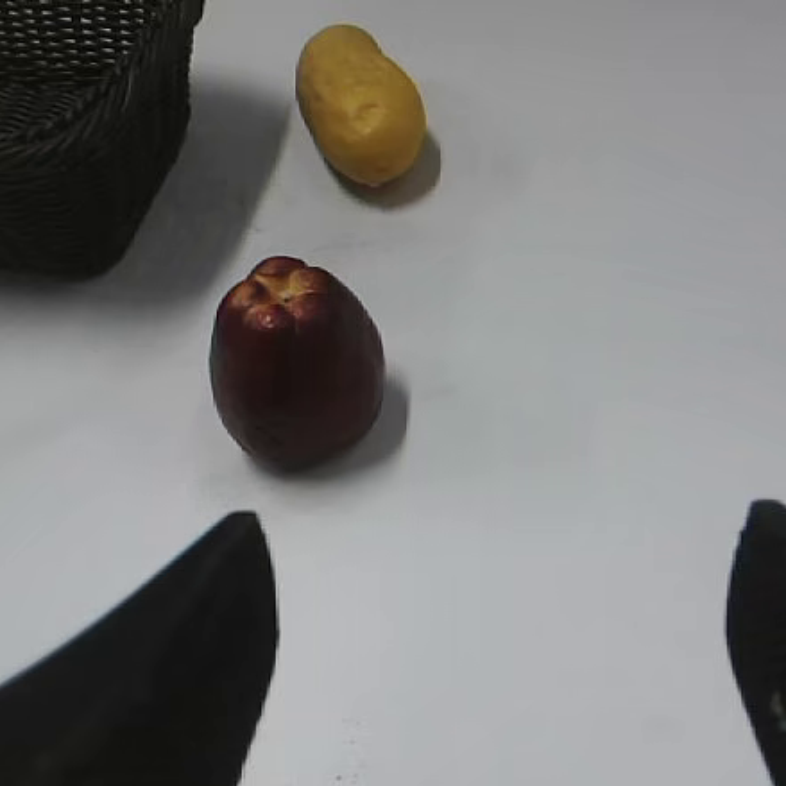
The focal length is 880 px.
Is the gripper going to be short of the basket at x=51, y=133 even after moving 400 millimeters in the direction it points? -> no
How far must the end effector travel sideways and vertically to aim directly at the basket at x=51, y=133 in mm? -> left: 175, up: 23
